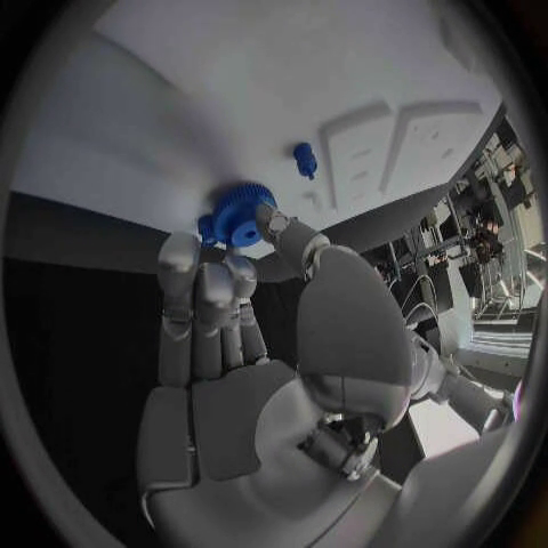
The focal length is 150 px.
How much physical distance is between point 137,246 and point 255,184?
158mm

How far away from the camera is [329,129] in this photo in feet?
0.261

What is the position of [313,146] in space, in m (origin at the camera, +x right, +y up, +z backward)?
(0.032, 0.074, -0.096)

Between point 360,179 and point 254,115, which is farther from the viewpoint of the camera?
point 360,179

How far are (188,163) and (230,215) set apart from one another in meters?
0.046

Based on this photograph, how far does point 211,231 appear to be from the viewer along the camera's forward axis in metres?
0.138

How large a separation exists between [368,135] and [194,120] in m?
0.111

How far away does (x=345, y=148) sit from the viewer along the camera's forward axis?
90mm

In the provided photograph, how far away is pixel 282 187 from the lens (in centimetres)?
13.4

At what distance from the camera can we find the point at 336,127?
0.254 feet

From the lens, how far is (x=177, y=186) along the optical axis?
3.83 inches

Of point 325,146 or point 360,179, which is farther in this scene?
point 360,179

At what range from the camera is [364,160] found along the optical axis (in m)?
0.102

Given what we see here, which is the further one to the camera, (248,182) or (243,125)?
(248,182)

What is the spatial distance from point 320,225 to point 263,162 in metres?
0.154

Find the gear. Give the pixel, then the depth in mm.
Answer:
[238, 212], 120 mm

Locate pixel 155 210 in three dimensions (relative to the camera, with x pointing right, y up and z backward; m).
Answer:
(-0.099, 0.044, -0.109)

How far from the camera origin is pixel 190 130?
0.065 metres

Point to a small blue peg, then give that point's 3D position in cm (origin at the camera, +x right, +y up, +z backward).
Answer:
[304,158], at (2.3, 6.2, -9.1)
